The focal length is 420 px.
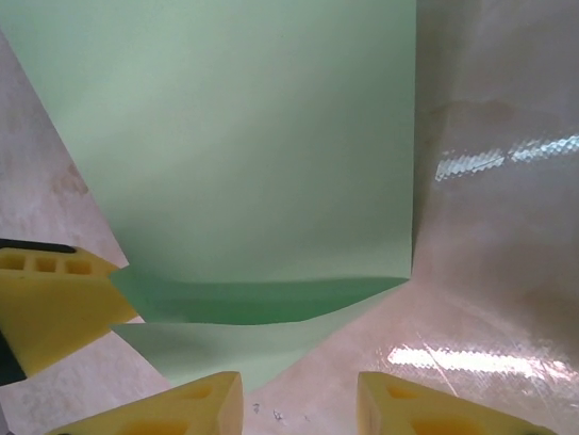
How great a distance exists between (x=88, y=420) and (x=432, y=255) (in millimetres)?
87

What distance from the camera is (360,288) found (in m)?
0.12

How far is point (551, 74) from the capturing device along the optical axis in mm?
87

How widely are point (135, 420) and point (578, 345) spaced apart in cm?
9.5

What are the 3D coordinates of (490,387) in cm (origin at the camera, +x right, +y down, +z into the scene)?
(5.3, 4.5, 10.8)

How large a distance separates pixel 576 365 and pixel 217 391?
0.08 metres

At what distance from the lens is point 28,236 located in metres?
0.34

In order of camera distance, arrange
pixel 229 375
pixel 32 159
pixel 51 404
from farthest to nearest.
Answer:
1. pixel 51 404
2. pixel 32 159
3. pixel 229 375

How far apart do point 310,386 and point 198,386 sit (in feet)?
0.27

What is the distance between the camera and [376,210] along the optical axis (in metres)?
0.12

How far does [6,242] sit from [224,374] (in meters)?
0.13

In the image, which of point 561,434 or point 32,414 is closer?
point 561,434

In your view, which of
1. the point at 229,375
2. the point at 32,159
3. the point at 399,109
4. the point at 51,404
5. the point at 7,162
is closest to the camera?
the point at 229,375

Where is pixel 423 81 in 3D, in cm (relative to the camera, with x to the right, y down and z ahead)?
(3.3, -3.4, 10.5)

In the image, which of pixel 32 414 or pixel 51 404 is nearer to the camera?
pixel 51 404

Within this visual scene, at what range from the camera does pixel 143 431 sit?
0.07m

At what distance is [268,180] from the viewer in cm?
12.3

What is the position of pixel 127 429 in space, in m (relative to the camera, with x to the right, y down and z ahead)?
(-0.027, 0.035, 0.067)

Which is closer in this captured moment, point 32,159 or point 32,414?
point 32,159

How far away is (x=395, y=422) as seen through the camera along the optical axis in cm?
6.5

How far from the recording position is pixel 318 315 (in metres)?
0.13

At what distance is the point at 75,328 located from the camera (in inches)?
6.20

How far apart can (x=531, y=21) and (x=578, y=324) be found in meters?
0.07
